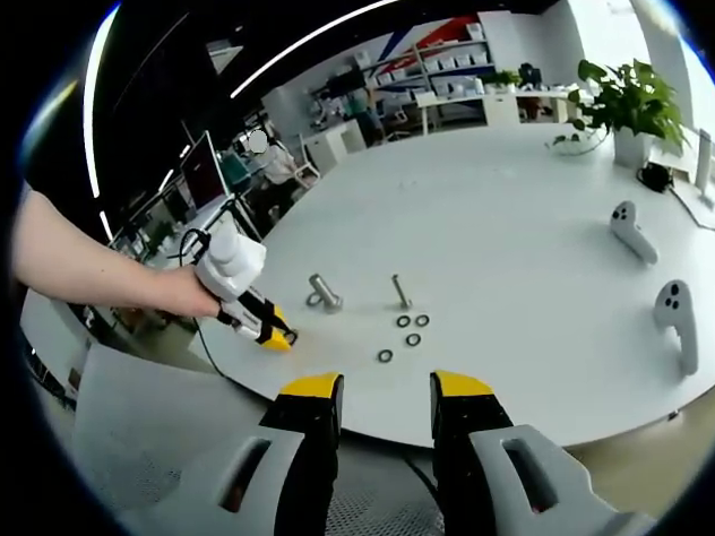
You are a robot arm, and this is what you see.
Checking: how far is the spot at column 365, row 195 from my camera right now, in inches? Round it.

26in

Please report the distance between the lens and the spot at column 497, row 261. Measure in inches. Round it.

12in

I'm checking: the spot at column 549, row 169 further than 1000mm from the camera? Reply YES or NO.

NO

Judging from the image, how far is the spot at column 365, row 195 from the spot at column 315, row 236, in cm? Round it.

20cm

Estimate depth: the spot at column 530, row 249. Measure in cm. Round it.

29cm

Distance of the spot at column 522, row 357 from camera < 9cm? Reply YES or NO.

NO

